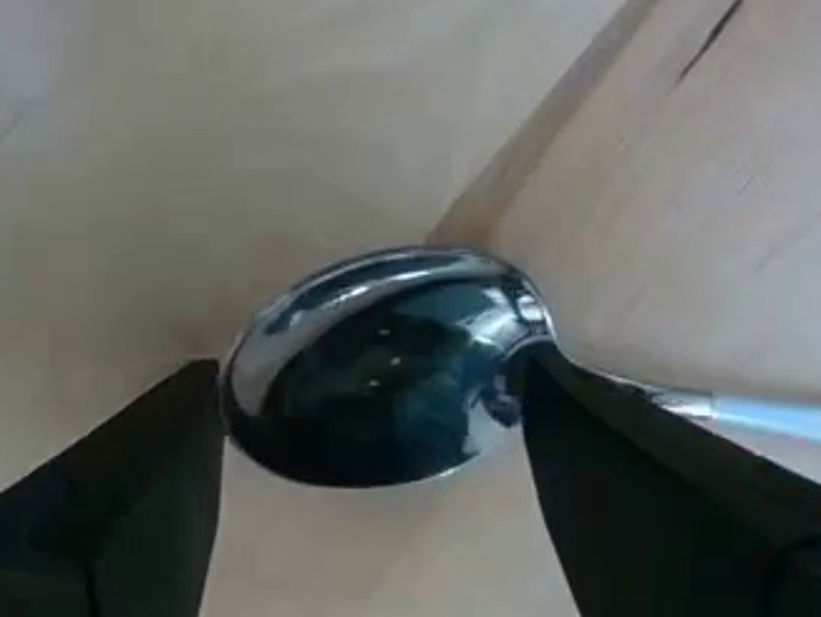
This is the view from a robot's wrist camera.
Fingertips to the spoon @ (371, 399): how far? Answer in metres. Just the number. 0.007
